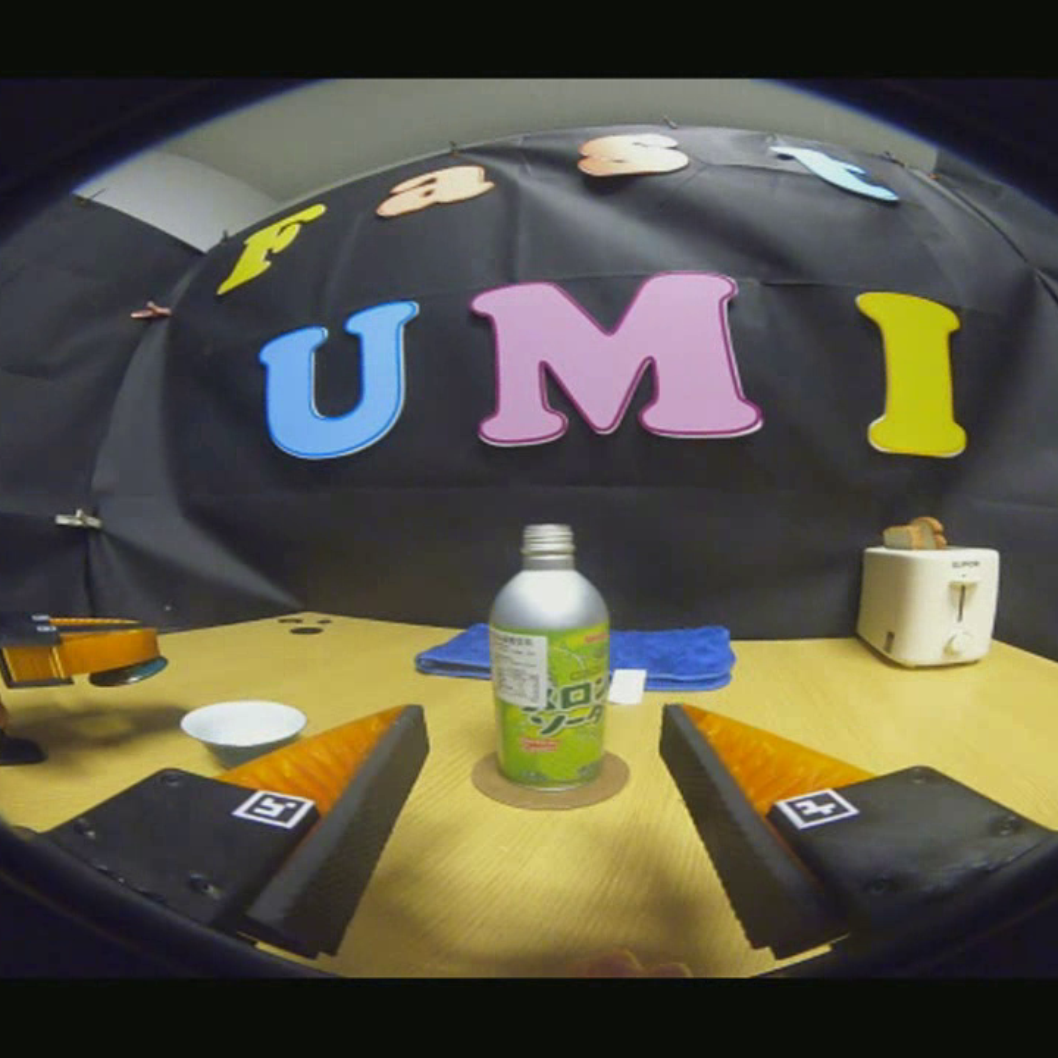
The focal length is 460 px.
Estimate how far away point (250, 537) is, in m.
0.719
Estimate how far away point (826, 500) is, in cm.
49.2
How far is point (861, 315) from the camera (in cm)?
42.2
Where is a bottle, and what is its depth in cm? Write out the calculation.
Position in the image: (545, 612)
Edge pixels: (491, 656), (609, 656)
Size in pixels = 609 - 491 = 118 px
Actual size ≈ 5.9 cm
Distance from the camera = focal length × actual size / size in pixels = 460 × 5.9 / 118 = 23.0 cm
